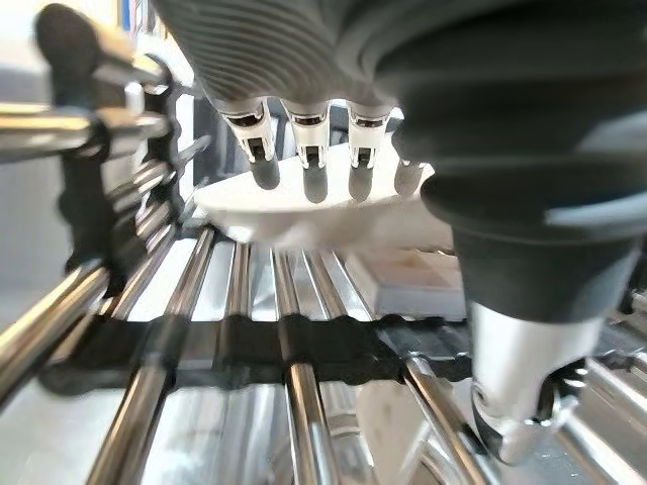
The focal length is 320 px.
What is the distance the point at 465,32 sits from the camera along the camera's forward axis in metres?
0.053

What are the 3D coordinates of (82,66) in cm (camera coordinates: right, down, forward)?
(-10.0, -7.8, 12.6)

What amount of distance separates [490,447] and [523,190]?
0.277 feet

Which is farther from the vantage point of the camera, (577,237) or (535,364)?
(535,364)

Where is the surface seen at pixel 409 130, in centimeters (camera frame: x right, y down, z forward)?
(1.7, -2.7, 6.6)

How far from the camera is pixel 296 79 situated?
87mm

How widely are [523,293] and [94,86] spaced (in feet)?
0.581

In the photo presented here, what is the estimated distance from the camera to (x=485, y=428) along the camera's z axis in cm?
10.4

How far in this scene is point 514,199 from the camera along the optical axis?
0.212 feet

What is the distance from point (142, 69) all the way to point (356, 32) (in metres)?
0.155

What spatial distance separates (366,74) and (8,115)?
0.315ft

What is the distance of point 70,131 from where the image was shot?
0.120 metres

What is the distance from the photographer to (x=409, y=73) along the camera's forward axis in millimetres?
61

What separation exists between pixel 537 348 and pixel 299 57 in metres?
0.093

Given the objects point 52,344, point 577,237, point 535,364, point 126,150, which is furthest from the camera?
point 126,150

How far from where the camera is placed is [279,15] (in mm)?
66

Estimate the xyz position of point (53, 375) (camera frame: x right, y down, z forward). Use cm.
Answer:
(-9.8, 4.0, 11.1)

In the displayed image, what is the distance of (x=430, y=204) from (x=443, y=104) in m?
0.021

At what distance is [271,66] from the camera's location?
0.083 metres

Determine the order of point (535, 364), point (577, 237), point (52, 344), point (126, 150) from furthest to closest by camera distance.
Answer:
1. point (126, 150)
2. point (52, 344)
3. point (535, 364)
4. point (577, 237)

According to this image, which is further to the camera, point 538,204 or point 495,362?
point 495,362

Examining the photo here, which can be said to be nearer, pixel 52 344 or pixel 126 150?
pixel 52 344

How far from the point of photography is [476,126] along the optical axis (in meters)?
0.061
